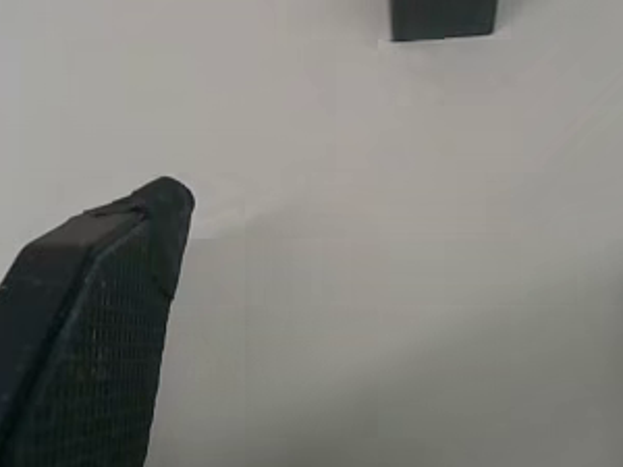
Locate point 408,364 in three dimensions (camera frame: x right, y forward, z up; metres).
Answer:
(0.013, 0.108, -0.017)

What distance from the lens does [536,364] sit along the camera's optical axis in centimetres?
10.6

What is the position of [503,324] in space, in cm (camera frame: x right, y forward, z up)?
(2.6, 11.0, -1.2)

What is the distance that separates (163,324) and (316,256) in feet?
0.104

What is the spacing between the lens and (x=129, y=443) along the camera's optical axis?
0.268ft

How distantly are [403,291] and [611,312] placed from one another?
2.8cm

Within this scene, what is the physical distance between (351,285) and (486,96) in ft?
0.142

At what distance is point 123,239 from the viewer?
3.26 inches

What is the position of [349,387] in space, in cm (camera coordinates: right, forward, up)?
(0.5, 10.7, -1.9)

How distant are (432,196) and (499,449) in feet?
0.130

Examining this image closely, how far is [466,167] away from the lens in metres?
0.127

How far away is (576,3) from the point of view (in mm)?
145

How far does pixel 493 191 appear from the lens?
0.403 ft

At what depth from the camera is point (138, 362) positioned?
3.34 inches

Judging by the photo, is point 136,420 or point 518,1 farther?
point 518,1

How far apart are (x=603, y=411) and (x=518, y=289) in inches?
0.79

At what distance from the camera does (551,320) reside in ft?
0.357

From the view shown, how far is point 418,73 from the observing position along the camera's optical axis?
141 mm
